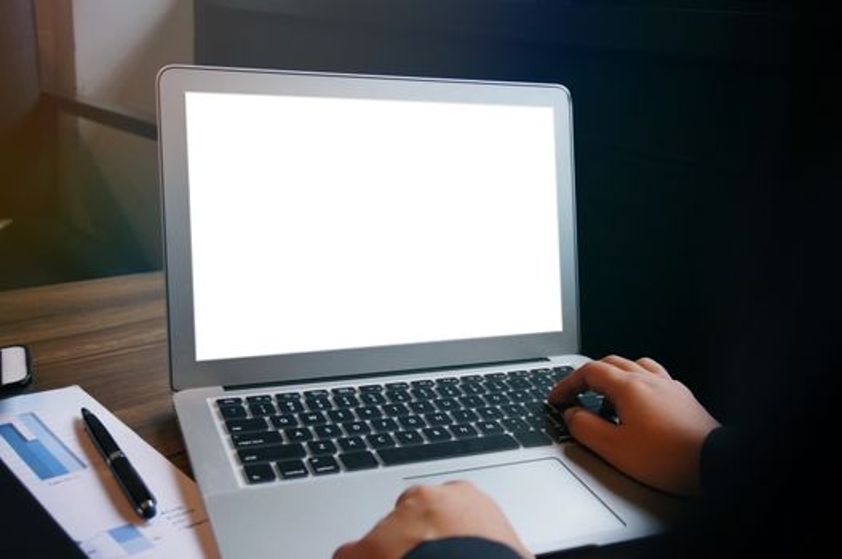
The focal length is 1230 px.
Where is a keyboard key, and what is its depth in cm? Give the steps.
Location: (446, 449)
Edge pixels: (381, 457), (515, 441)
Apparent span = sqrt((515 - 381)^2 + (457 - 441)^2) = 135 px
True span ≈ 9.3 cm
Depth = focal length * true span / apparent span = 1230 * 9.3 / 135 = 84.7 cm
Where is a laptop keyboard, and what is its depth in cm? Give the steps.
Location: (392, 422)
Edge pixels: (232, 441), (599, 400)
Apparent span = sqrt((599 - 232)^2 + (441 - 400)^2) = 369 px
True span ≈ 26.2 cm
Depth = focal length * true span / apparent span = 1230 * 26.2 / 369 = 87.3 cm
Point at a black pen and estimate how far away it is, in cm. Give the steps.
Location: (120, 467)
Edge pixels: (83, 408), (152, 516)
Apparent span = sqrt((152 - 83)^2 + (516 - 408)^2) = 128 px
True span ≈ 8.1 cm
Depth = focal length * true span / apparent span = 1230 * 8.1 / 128 = 77.8 cm
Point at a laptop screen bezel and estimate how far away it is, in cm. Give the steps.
Location: (355, 356)
Edge pixels: (163, 222), (572, 238)
Apparent span = sqrt((572 - 163)^2 + (238 - 222)^2) = 409 px
True span ≈ 31.0 cm
Depth = focal length * true span / apparent span = 1230 * 31.0 / 409 = 93.2 cm
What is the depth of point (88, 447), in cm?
81.9
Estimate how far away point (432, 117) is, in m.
0.990
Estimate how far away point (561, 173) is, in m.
1.044
